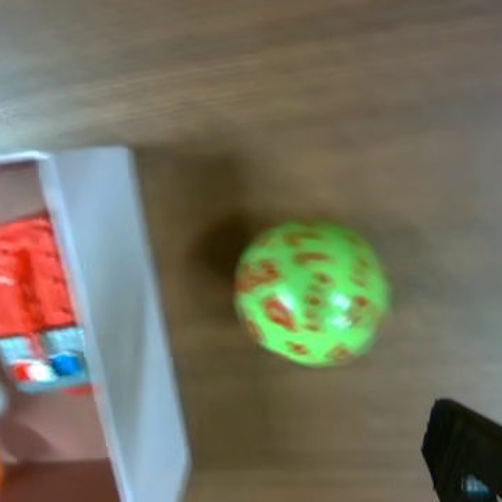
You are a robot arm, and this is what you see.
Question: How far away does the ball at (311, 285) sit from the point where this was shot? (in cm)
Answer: 17.7

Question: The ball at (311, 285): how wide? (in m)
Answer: 0.064

